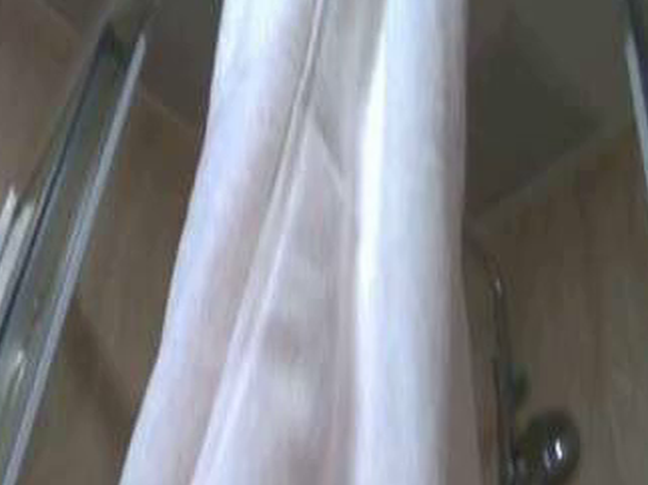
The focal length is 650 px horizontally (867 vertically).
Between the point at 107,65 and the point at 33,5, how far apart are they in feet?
1.694

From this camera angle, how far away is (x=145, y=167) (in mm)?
1255

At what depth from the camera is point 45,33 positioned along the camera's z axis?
1.216 m

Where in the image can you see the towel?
(315,253)

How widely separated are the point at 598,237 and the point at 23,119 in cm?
104.1

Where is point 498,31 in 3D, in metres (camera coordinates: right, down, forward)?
(0.290, -0.266, 1.198)

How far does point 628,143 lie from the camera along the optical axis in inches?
49.64

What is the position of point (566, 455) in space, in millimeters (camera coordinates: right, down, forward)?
(390, 263, 1094)

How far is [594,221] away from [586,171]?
90 millimetres

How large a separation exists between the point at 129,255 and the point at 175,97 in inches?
10.91

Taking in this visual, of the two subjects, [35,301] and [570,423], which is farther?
[570,423]

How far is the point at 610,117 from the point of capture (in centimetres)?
129.3

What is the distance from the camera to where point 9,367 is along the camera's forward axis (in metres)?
0.552

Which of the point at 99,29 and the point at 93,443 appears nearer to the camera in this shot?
the point at 99,29

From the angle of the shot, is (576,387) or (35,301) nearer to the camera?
(35,301)

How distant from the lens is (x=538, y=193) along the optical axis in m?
1.392

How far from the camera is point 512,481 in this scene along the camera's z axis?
114.1 cm

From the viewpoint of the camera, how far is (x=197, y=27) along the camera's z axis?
120.6cm
